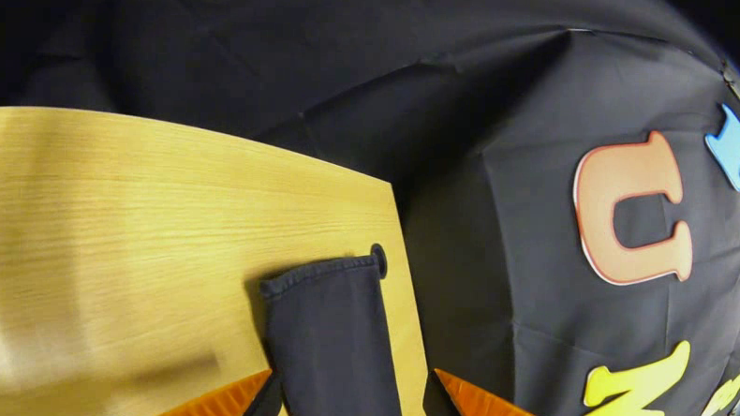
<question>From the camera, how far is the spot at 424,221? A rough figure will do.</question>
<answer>The camera is 497 millimetres from the spot at 424,221.</answer>
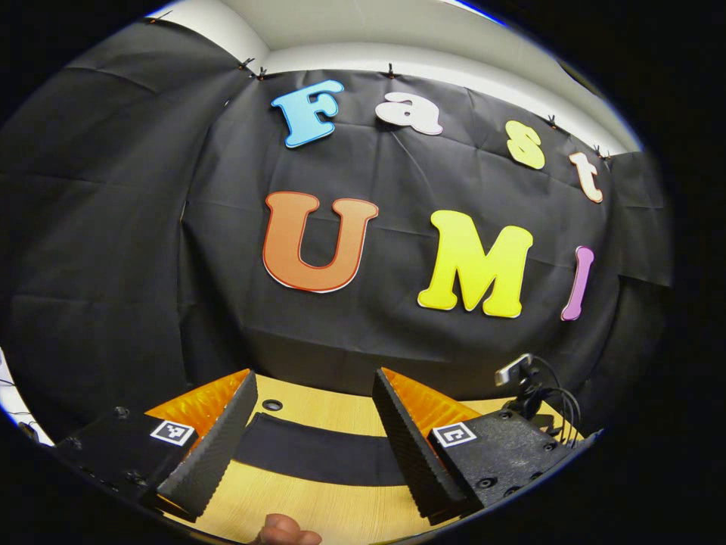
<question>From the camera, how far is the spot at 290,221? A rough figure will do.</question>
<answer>The camera is 621 millimetres from the spot at 290,221.</answer>
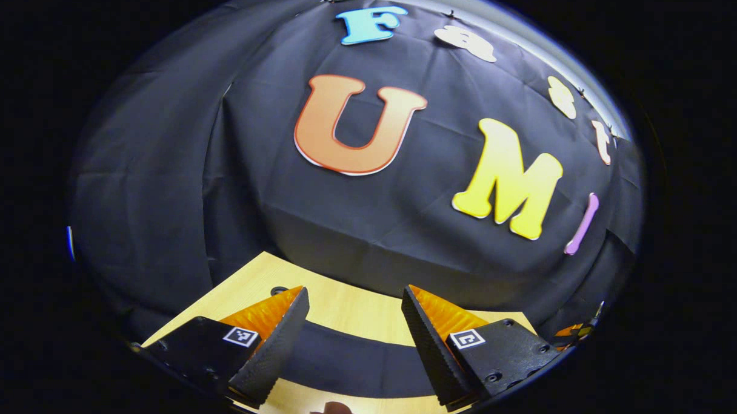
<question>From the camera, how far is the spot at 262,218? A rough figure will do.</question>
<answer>The camera is 452 millimetres from the spot at 262,218.</answer>
